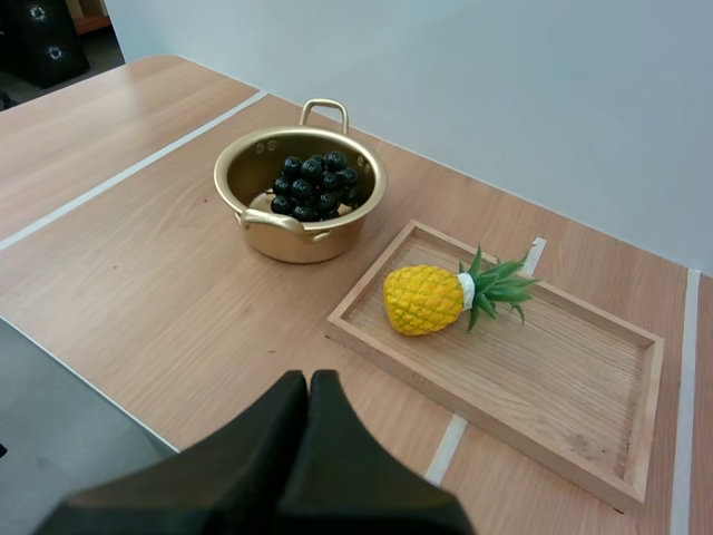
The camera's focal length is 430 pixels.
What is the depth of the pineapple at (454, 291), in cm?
36.5
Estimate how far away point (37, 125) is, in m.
0.552
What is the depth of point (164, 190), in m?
0.494
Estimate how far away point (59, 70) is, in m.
1.937
